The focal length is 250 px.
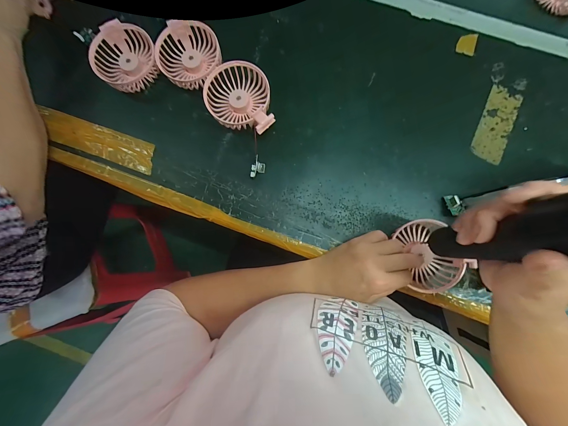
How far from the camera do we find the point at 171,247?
920mm

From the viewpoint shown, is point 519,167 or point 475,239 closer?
point 475,239

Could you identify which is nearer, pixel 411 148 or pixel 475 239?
pixel 475 239

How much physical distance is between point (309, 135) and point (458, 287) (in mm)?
292

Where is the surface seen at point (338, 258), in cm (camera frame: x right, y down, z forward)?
(6.7, 5.5, 30.6)

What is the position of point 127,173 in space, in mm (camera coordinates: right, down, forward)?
(-227, -57, 365)

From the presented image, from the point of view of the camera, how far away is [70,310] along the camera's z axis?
0.602m

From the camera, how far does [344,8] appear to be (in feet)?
1.277

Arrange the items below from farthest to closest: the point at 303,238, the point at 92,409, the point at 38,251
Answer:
the point at 38,251 > the point at 303,238 > the point at 92,409

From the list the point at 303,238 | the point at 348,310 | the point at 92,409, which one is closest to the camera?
the point at 92,409

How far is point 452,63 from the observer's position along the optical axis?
1.205 feet

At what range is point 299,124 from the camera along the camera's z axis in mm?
366

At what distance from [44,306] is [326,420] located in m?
0.689

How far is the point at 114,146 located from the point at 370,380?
0.423m

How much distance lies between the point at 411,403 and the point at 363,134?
1.022 ft

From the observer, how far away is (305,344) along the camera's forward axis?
0.729 ft

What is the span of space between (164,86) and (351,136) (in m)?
0.289

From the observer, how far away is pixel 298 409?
181mm

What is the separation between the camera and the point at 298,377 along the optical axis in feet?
0.652

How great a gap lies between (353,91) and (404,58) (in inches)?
3.54

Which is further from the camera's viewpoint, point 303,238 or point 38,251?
point 38,251

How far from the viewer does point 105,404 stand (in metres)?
0.178

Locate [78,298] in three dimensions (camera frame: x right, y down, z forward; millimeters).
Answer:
(-487, 202, 596)
